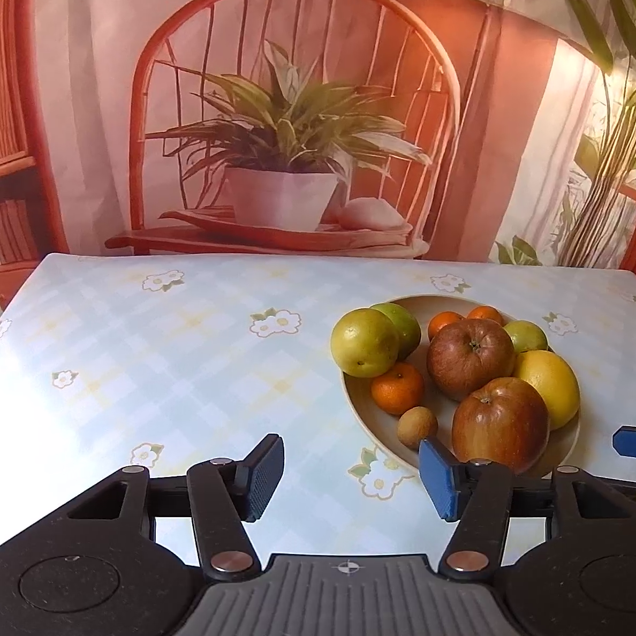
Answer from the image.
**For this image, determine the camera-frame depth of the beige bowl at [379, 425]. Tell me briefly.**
Depth: 26.9 cm.

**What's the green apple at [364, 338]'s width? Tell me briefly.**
About 4.5 cm across.

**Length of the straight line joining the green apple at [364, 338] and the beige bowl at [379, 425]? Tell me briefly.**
About 6.1 cm apart.

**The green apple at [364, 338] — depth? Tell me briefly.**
Somewhere near 25.5 cm.

